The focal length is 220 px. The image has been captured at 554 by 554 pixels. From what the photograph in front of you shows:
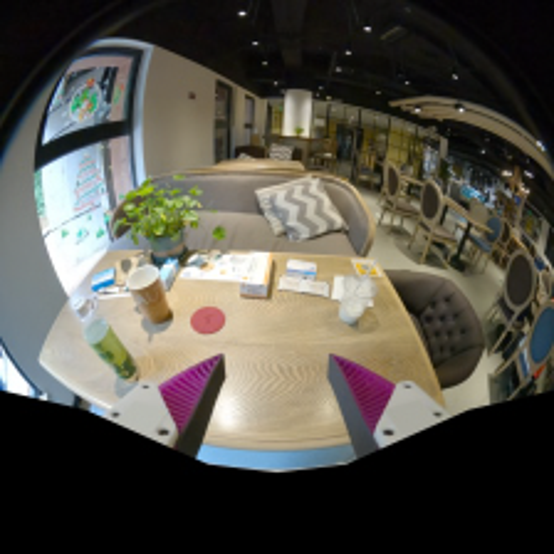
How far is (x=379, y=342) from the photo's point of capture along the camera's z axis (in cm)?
48.1

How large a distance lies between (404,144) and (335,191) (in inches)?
220.39

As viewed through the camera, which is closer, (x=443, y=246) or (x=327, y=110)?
(x=443, y=246)

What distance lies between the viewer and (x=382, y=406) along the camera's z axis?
7.8 cm

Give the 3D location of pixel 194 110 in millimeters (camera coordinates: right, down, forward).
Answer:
(-1124, -2212, 2051)

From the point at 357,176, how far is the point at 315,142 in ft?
5.018

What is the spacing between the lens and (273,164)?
255.2cm

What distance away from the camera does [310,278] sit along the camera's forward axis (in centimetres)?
66.6

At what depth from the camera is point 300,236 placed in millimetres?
1313

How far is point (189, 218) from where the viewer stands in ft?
1.912

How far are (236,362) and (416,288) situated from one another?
2.859 feet

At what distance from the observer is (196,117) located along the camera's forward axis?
218.8 centimetres

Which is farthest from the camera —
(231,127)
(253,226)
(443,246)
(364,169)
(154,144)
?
(364,169)

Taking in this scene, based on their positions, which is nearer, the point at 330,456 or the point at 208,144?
the point at 330,456

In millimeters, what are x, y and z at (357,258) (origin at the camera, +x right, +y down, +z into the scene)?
(300, -66, 783)

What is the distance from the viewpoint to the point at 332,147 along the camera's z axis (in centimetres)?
500.5

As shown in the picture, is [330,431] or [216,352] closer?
[330,431]

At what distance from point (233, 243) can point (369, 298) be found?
0.935m

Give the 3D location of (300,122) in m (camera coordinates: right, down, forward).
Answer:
(0.500, -3.470, 3.959)

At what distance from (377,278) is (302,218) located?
73.9 cm

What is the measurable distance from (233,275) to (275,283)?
0.436 ft

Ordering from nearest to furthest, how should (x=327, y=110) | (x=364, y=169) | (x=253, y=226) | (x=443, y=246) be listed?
1. (x=253, y=226)
2. (x=443, y=246)
3. (x=327, y=110)
4. (x=364, y=169)

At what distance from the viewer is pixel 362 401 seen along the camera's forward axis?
8.5 centimetres
